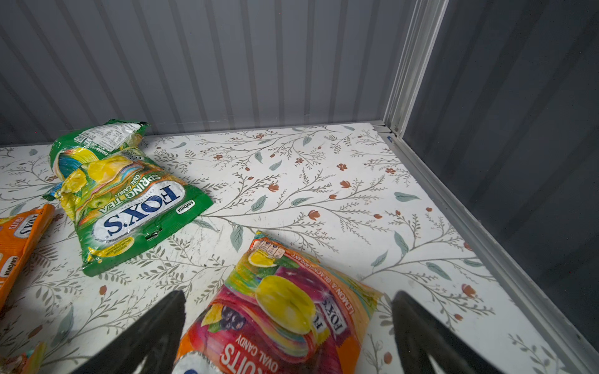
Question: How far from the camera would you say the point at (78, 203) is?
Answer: 24.8 cm

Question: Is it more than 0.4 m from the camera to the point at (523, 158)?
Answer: no

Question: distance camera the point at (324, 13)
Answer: 36.1 cm

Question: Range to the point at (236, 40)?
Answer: 37.3 cm

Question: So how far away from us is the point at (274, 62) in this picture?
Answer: 39.9 cm

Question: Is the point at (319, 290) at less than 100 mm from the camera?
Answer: no

